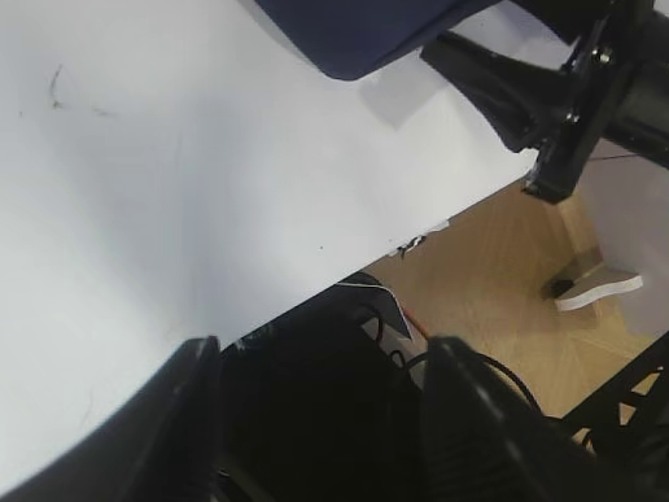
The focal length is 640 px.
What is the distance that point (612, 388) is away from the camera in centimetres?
59.1

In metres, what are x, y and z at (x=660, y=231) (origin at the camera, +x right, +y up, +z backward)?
(0.608, 0.038, -1.222)

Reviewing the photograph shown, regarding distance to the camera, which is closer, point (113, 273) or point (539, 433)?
point (539, 433)

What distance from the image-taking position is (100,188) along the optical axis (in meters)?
0.310

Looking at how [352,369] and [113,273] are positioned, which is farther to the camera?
[352,369]

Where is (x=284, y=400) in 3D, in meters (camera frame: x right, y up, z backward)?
(-0.060, -0.178, -0.773)

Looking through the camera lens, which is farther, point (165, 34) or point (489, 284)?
point (489, 284)

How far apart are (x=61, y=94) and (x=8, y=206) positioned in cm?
5.9

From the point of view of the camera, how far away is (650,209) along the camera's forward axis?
1.214 meters

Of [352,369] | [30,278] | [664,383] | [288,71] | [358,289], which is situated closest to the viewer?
[30,278]

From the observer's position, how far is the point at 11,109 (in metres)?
0.291

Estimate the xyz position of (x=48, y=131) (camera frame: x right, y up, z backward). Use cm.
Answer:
(-13.6, 5.7, -29.9)

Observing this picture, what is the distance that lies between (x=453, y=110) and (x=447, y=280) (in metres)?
0.918

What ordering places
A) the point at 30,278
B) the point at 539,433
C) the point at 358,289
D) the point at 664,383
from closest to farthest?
the point at 539,433 → the point at 30,278 → the point at 664,383 → the point at 358,289

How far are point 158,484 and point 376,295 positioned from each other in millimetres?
1012

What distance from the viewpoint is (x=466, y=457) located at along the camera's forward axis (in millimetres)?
95

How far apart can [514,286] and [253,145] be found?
111.6cm

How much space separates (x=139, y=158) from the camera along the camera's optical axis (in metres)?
0.317

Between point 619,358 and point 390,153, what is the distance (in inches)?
52.06

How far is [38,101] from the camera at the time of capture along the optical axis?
0.296m

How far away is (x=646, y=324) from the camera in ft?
4.608

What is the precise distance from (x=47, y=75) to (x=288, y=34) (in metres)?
0.121

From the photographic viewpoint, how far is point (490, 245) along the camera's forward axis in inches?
52.19
